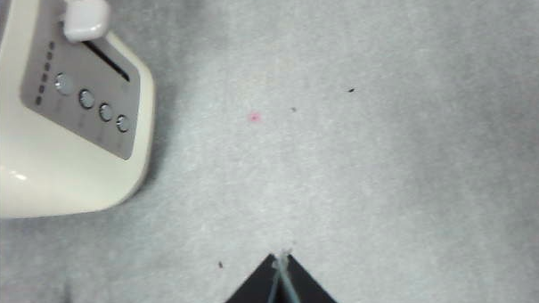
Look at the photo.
**Question:** Should the hand be moved left or right to match up with the button at 86,98?
**Answer:** I'm going with left.

**Question:** How far should I advance the hand so its fingertips are level with the button at 86,98?
**Answer:** Around 163 mm forward.

**Question:** Robot, how far up or down in your own frame do you need to shift to line up with the button at 86,98?
**Answer:** That's 27 mm up, gripper frame.

